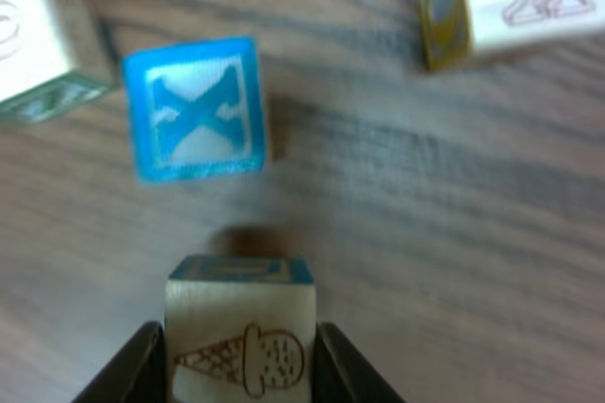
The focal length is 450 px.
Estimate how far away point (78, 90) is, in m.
0.121
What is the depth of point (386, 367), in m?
0.129
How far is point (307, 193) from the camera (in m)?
0.129
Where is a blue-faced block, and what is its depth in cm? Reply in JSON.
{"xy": [196, 111], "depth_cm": 9.9}
